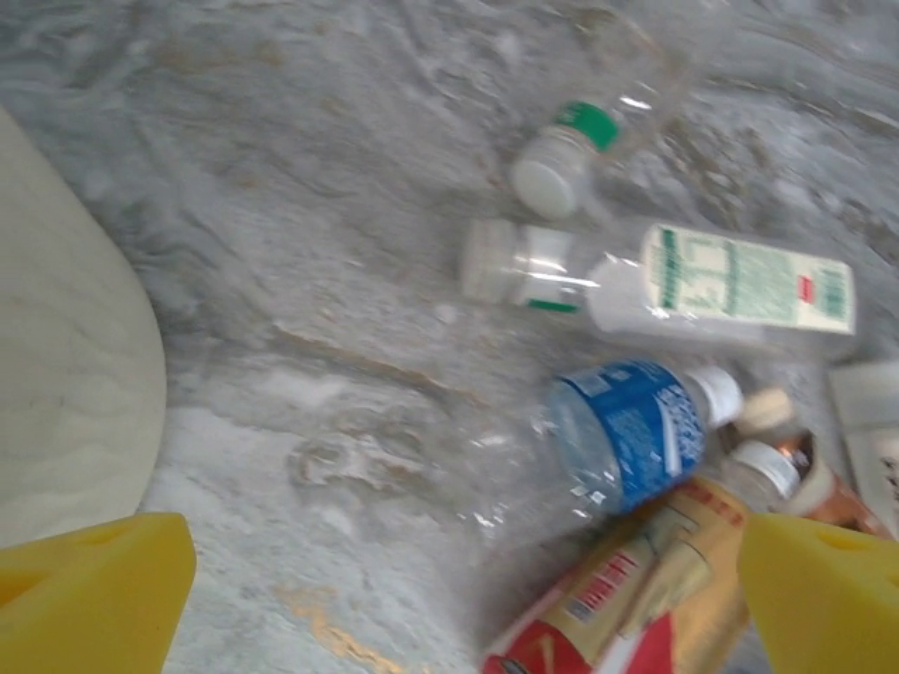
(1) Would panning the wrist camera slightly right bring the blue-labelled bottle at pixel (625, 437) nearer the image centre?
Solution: yes
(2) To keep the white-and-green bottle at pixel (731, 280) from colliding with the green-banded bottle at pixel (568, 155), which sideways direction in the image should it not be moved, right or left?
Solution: left
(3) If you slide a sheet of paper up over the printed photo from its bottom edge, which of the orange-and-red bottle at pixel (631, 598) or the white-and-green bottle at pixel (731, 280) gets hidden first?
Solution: the orange-and-red bottle
